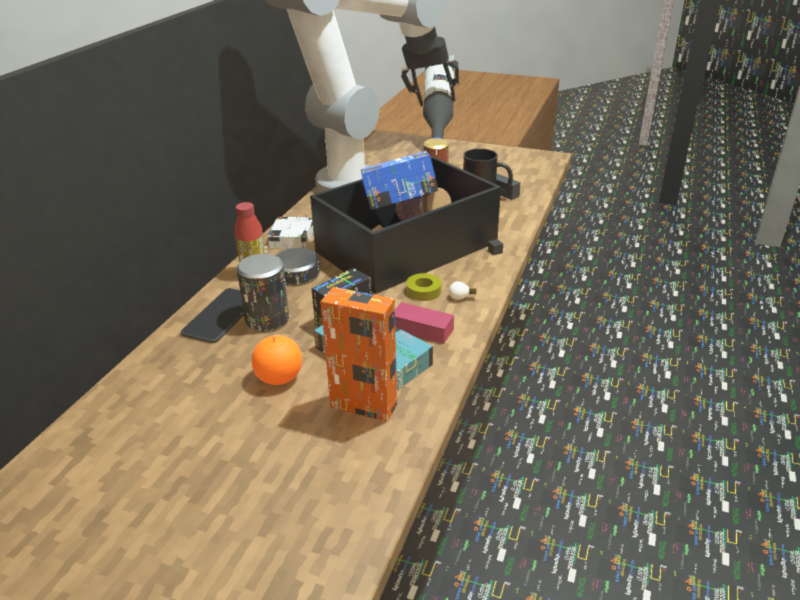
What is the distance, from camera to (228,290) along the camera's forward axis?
1.277m

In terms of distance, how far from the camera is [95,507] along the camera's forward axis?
881 mm

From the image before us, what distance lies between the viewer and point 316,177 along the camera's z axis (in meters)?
1.623

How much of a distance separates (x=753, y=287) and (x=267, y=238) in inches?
71.14

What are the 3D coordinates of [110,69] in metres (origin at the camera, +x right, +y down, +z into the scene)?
(-0.486, -0.387, 1.207)

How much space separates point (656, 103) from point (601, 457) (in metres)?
2.919

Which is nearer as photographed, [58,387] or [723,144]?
[58,387]

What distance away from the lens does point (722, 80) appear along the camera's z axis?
4.436 metres

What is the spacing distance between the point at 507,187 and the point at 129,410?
0.907 meters

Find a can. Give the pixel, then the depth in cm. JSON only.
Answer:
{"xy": [263, 292], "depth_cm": 113.8}

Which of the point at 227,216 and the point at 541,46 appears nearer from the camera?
the point at 227,216

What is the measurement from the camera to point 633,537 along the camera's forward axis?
1618 millimetres

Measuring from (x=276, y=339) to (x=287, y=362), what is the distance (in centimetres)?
4.1

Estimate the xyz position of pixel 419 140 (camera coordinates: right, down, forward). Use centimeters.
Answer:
(5.2, -42.1, 189.7)

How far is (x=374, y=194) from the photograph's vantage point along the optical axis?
1.326 metres

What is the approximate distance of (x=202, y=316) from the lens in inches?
47.64

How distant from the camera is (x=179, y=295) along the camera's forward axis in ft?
4.943

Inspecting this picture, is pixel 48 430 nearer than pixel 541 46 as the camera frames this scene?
Yes

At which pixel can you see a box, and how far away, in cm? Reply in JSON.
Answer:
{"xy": [360, 352], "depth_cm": 94.8}
